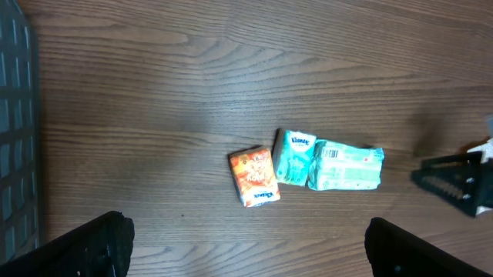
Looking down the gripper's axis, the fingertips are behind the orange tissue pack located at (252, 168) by 21 centimetres.
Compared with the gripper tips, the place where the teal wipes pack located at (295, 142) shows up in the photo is higher.
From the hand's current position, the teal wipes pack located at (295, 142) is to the right.
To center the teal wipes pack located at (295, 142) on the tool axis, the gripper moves 6 centimetres right and 8 centimetres down.
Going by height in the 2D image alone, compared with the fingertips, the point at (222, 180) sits higher.
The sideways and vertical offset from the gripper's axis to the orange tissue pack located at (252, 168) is 1 centimetre to the right and 11 centimetres down.
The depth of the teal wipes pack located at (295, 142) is 34 centimetres.
